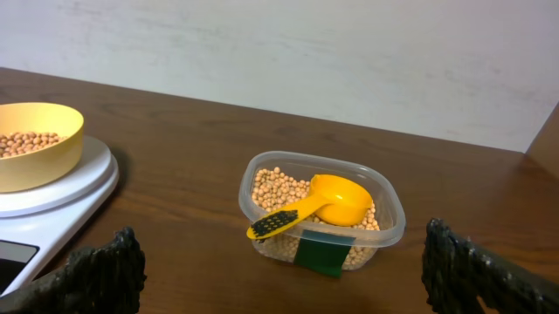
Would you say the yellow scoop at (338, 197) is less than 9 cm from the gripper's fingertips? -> No
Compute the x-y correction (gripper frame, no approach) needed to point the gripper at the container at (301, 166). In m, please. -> 0.028 m to the right, 0.079 m down
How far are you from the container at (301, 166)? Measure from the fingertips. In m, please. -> 0.241 m
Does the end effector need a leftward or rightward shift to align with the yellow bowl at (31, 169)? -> Left
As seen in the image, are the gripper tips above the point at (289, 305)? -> Yes
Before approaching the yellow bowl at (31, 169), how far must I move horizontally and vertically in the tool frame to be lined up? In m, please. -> 0.219 m to the left, 0.044 m down
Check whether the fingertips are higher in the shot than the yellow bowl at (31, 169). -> No
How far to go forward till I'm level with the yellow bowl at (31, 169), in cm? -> 14.8 cm
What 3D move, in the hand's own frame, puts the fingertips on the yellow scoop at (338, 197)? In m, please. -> 0.062 m to the right, 0.088 m down, 0.174 m forward
